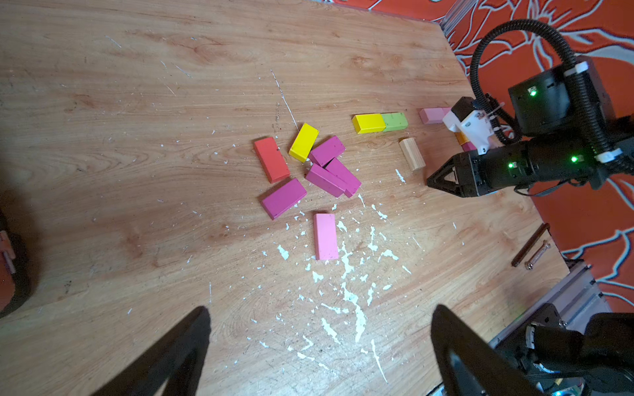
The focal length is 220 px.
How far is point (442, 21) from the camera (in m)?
0.708
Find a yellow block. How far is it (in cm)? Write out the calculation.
Position in the image: (307, 136)
Endpoints: (296, 158), (312, 126)
Size in pixels = sqrt((312 - 296)^2 + (158 - 126)^2) = 36 px
Physical size ≈ 5.9 cm
Distance = focal length * physical size / size in pixels = 220 * 5.9 / 36 = 36.1 cm
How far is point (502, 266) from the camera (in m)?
0.430
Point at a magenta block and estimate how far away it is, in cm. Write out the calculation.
Position in the image: (278, 202)
Endpoints: (266, 211), (302, 185)
Size in pixels = sqrt((302 - 266)^2 + (211 - 185)^2) = 44 px
Physical size ≈ 6.1 cm
Distance = focal length * physical size / size in pixels = 220 * 6.1 / 44 = 30.5 cm
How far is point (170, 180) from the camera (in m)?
0.275
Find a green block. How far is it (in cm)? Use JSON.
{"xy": [395, 120], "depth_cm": 43.8}
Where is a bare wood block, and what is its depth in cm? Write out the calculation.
Position in the image: (408, 143)
Endpoints: (405, 138), (418, 168)
Size in pixels = sqrt((418 - 405)^2 + (168 - 138)^2) = 33 px
Physical size ≈ 6.1 cm
Distance = focal length * physical size / size in pixels = 220 * 6.1 / 33 = 40.7 cm
